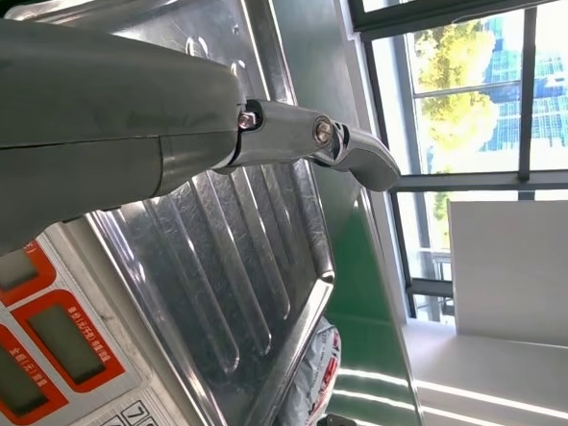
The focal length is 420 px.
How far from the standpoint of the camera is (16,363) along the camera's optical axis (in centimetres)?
18.4

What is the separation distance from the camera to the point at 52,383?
0.644 feet

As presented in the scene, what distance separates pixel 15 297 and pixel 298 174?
0.267m

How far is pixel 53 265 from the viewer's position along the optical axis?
178 mm

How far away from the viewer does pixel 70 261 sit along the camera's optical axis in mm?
182

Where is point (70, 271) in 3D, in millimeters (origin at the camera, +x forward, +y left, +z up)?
(183, 100, -27)

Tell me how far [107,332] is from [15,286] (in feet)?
0.167

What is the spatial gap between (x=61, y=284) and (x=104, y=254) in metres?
0.024

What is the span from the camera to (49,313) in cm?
18.3

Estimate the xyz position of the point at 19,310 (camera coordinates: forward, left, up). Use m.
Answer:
(0.176, 0.121, -0.045)

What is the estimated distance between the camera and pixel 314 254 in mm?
421

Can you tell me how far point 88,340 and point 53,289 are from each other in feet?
0.114

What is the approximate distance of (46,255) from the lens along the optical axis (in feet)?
0.573

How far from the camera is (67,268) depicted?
0.182 m
